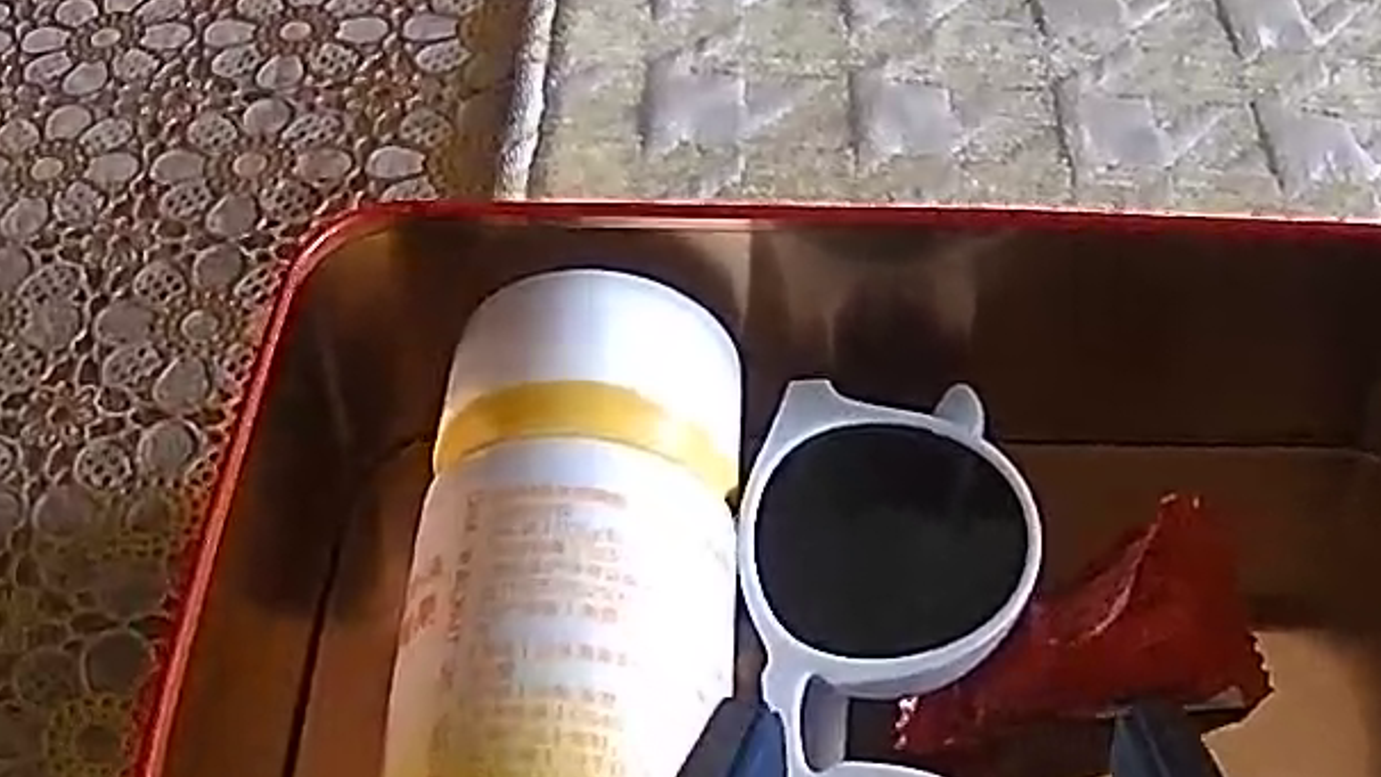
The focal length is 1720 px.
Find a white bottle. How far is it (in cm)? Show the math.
Position in the image: (570, 618)
Opposite edges: (410, 565), (737, 610)
Span in the image = √((737 − 410)² + (610 − 565)²) = 330 px
Real span ≈ 4.3 cm
Distance = focal length × real span ÷ span in the image = 1720 × 4.3 ÷ 330 = 22.4 cm
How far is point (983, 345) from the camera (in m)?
0.262
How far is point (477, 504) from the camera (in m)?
0.216
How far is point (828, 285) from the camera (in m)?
0.252
